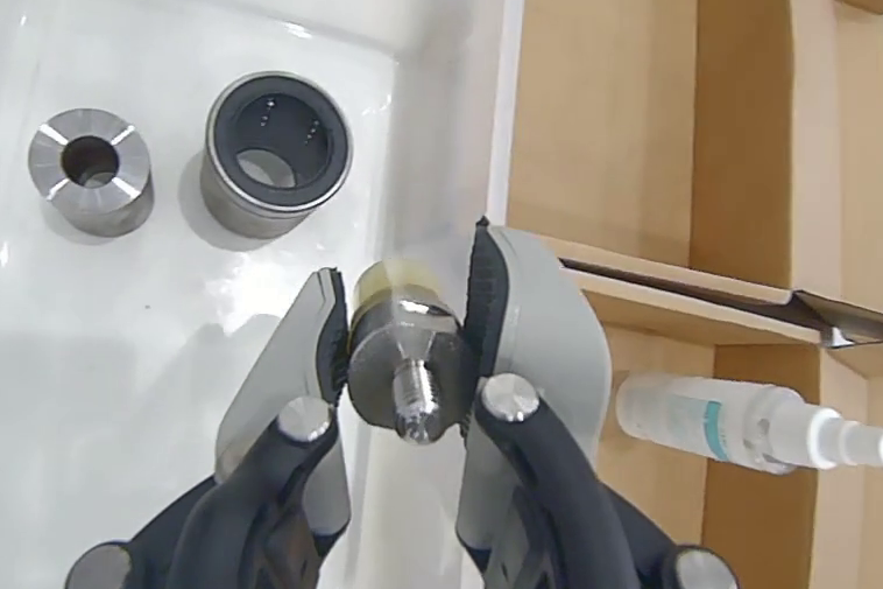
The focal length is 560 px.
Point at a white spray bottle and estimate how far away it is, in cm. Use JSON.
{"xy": [742, 428], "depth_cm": 25.0}
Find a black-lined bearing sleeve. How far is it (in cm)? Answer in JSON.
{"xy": [274, 151], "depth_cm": 24.9}
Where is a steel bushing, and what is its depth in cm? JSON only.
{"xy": [92, 167], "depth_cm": 20.4}
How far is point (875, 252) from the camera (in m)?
0.468
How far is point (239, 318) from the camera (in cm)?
25.6
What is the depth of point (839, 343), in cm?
31.6
